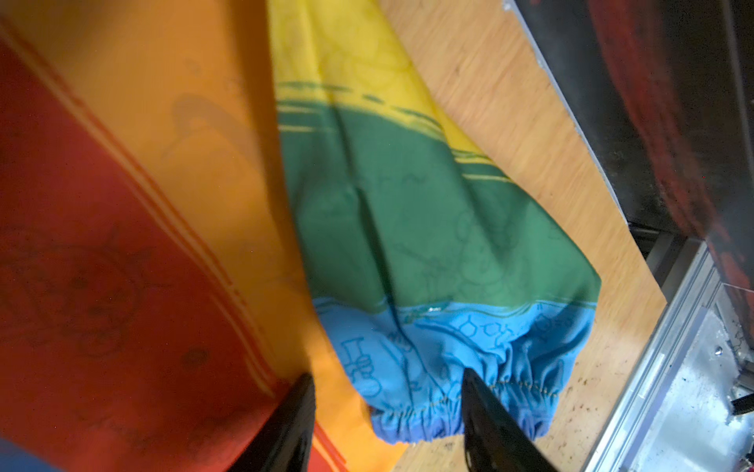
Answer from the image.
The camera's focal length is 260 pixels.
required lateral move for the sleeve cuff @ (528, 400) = Right.
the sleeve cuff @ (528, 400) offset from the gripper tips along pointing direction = 0.4 in.
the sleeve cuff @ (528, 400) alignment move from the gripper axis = Right 2.5 in / down 0.9 in.
